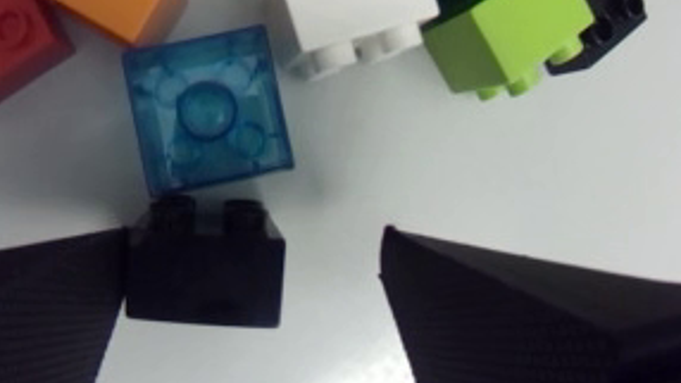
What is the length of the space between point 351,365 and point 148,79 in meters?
0.093

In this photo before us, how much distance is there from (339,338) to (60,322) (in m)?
0.084

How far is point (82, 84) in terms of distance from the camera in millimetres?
123

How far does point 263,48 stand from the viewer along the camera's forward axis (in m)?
0.110

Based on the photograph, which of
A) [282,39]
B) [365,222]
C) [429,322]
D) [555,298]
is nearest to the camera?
[555,298]

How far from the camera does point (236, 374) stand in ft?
0.457

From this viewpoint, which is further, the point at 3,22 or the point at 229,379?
the point at 229,379

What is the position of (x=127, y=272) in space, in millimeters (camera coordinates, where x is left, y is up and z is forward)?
(41, -17, 99)

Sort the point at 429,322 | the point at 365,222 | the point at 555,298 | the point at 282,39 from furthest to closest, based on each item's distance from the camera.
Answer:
the point at 365,222 → the point at 282,39 → the point at 429,322 → the point at 555,298

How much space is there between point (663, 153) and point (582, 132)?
40 mm

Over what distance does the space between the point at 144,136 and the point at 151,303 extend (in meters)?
0.035

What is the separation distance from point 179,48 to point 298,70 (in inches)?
1.24

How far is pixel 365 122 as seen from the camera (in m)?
0.140

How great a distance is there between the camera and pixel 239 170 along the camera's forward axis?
0.112 metres

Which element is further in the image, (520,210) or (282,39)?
(520,210)

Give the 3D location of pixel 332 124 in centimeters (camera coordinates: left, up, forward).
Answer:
(0.2, 1.7, 13.8)

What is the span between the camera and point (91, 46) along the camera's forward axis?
0.123 m

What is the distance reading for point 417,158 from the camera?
0.144 meters

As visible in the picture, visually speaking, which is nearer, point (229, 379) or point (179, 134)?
point (179, 134)

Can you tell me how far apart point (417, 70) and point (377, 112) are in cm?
1.6

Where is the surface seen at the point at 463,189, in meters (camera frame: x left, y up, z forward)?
(-0.034, 0.000, 0.148)

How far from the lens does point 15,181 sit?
12.2cm

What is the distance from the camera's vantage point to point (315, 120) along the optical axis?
13.7cm
